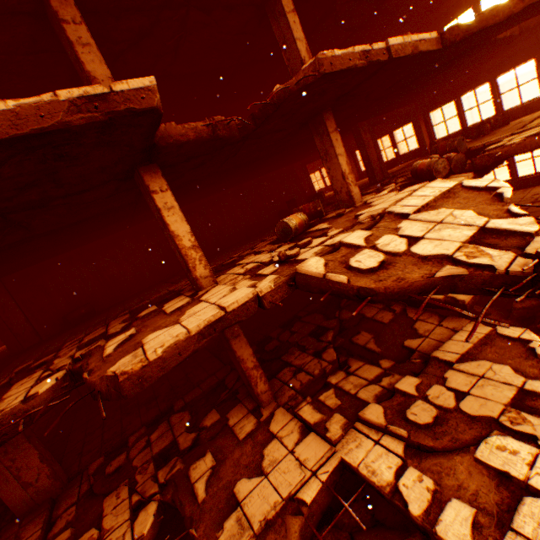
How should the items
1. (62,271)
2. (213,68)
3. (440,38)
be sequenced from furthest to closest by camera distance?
(62,271) → (213,68) → (440,38)

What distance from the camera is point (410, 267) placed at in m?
3.55

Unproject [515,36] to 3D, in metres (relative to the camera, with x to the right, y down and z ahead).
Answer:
(7.90, -7.52, 8.70)

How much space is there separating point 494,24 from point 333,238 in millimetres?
6147

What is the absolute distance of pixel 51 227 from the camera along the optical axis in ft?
20.8

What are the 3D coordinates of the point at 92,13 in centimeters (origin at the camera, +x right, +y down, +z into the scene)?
(-339, -489, 515)

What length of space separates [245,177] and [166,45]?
6.17 metres

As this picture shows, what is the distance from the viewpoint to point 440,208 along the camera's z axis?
4.85 meters

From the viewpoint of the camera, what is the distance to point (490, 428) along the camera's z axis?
4.02 meters

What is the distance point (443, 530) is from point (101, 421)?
9676 millimetres

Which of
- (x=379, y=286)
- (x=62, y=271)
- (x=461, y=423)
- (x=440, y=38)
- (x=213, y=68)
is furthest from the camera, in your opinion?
(x=62, y=271)

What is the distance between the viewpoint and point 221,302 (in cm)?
405

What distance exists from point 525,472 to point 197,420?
6.37 metres

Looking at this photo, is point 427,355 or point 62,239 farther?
point 62,239

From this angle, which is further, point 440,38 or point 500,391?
point 440,38

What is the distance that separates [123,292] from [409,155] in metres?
16.8

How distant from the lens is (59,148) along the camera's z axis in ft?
11.1

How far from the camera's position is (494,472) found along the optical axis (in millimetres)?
3451

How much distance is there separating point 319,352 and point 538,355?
4508mm

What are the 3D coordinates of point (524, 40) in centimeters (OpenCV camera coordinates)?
(947, -856, 1005)

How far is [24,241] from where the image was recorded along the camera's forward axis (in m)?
6.46

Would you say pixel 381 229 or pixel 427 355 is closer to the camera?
pixel 381 229

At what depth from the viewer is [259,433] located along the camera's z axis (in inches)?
223
